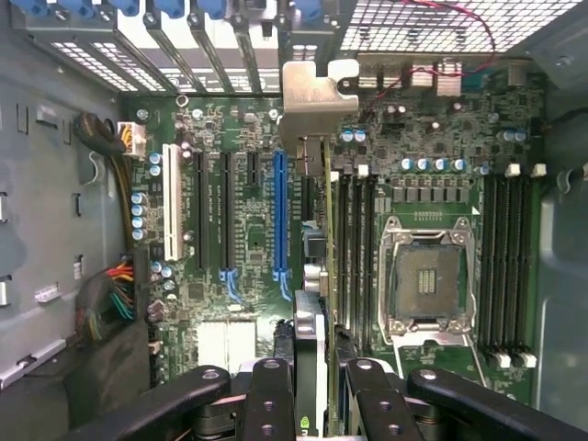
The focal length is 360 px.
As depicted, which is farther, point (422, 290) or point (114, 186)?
point (422, 290)

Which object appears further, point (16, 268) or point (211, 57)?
point (211, 57)

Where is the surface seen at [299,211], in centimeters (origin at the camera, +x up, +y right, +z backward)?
(1.0, 0.5, -28.1)

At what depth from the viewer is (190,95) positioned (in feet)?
0.90

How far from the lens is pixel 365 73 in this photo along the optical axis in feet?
0.85

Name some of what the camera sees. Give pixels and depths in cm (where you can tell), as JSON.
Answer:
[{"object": "gpu", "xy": [317, 102]}, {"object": "motherboard", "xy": [249, 249], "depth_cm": 28.4}]

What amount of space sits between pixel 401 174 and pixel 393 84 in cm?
7.0

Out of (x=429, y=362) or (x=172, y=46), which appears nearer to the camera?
(x=172, y=46)

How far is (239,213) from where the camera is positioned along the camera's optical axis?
0.923 ft

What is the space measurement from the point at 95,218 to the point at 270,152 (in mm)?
132

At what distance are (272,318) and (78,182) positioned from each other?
167 millimetres

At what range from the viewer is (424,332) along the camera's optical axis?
28.3 centimetres

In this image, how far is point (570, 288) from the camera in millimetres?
259

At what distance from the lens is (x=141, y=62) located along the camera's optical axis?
207 millimetres

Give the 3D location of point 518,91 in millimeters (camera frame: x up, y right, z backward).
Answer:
(104, 176, -280)

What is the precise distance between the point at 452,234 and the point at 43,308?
0.902 ft

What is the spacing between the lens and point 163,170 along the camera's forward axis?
10.72 inches

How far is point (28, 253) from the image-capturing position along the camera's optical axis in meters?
0.18
